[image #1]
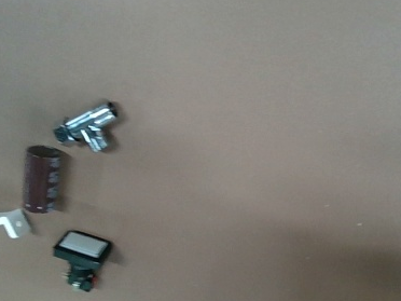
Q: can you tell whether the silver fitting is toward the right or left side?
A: left
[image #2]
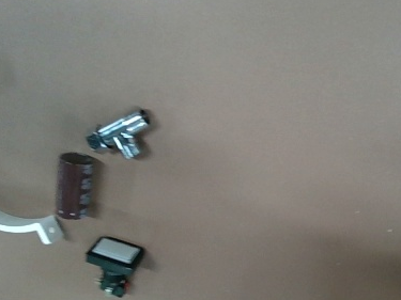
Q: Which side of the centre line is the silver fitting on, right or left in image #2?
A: left
